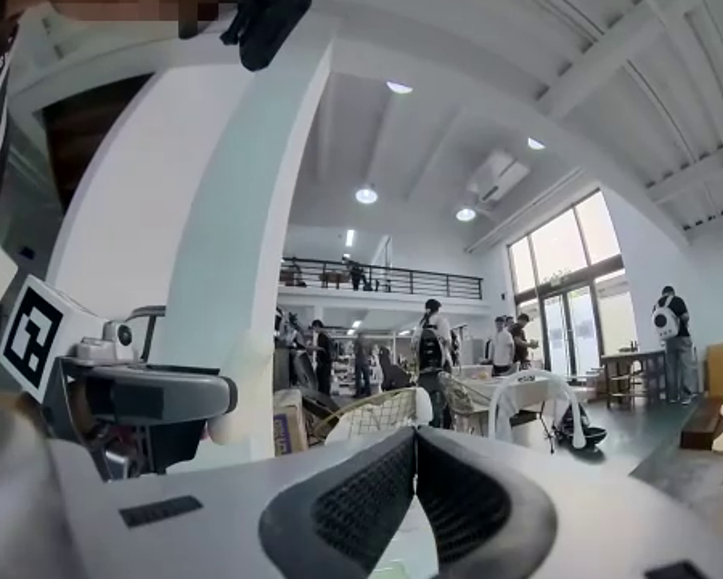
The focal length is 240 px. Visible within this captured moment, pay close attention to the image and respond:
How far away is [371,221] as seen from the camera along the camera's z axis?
6719 millimetres

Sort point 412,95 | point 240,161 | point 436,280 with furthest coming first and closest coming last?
point 436,280 → point 412,95 → point 240,161

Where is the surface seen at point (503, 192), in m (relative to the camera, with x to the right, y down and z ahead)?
(3.425, -2.528, 5.180)

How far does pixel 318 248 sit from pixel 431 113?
4.41 meters

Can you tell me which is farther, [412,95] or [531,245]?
[531,245]

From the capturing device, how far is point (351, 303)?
6.40m

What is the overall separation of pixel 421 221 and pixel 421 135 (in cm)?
255.1

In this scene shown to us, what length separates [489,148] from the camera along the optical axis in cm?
457.3

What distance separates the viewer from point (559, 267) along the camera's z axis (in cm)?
444.0

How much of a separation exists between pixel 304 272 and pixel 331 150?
3130mm

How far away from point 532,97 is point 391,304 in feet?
18.50

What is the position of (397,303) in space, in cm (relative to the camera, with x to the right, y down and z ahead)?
(96.4, 36.8, 650.7)

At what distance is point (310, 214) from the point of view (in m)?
6.59

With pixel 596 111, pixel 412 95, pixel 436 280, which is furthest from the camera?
pixel 436 280

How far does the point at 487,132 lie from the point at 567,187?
2114 millimetres

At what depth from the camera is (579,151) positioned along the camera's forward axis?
1.24 m

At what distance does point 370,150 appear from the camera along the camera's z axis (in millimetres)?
5454

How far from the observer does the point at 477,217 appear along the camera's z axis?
6.74 m

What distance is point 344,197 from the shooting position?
21.714 ft

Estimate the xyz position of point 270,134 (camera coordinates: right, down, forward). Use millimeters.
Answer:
(-274, -438, 644)

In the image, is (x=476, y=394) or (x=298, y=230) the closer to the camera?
(x=476, y=394)

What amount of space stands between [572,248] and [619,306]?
1.73m

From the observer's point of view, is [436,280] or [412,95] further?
[436,280]
